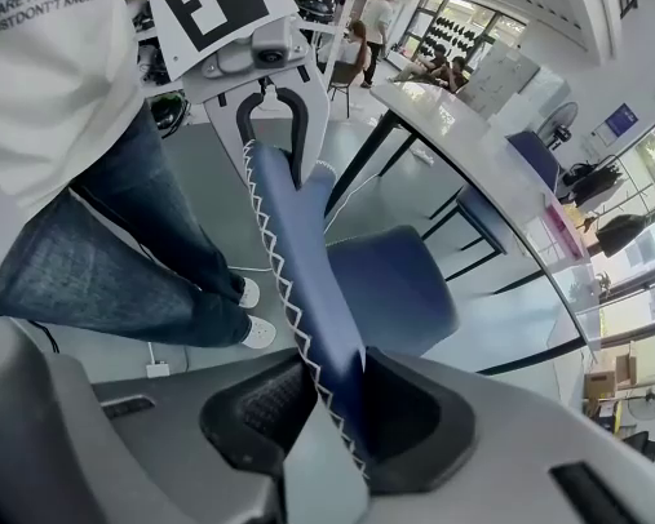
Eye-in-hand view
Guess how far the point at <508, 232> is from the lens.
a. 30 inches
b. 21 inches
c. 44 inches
a. 30 inches
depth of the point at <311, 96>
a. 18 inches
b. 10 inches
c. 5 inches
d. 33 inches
c. 5 inches
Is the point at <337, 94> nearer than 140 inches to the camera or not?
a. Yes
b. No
a. Yes
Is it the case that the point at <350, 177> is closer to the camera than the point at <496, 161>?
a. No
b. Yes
a. No
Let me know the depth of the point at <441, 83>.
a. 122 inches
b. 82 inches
b. 82 inches
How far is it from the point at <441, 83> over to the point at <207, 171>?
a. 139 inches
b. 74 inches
a. 139 inches
